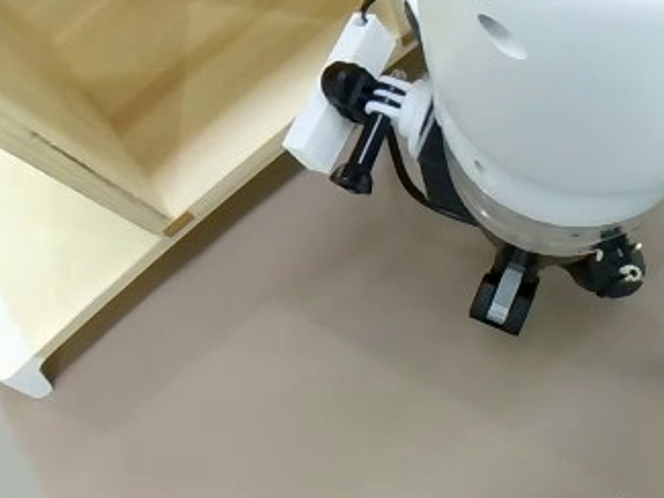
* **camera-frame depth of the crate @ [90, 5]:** 0.51 m
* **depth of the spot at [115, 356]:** 0.52 m
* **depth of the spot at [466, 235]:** 0.48 m
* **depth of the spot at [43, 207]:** 0.50 m
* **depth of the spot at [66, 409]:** 0.52 m
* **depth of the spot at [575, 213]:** 0.21 m
